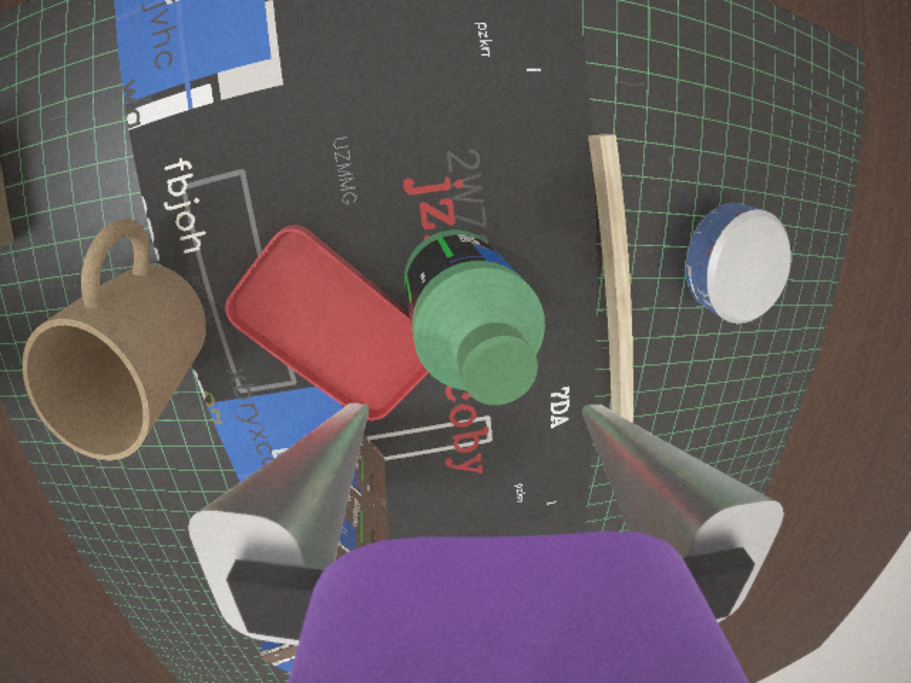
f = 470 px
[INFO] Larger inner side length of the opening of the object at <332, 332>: 0.12 m
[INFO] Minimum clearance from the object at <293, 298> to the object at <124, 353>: 0.02 m
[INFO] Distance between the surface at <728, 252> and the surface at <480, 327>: 0.20 m
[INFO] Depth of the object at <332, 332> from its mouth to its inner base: 0.01 m
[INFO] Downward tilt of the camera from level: 64 degrees
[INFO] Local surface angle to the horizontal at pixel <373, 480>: 90 degrees
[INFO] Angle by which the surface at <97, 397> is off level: 89 degrees
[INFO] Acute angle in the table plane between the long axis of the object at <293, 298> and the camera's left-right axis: 44 degrees
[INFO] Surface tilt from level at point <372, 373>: 0 degrees
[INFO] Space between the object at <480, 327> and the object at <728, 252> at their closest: 0.14 m
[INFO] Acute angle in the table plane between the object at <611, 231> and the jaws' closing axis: 77 degrees
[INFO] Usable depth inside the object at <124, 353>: 0.10 m
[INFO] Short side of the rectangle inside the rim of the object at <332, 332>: 0.07 m
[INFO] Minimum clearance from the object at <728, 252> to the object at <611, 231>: 0.05 m
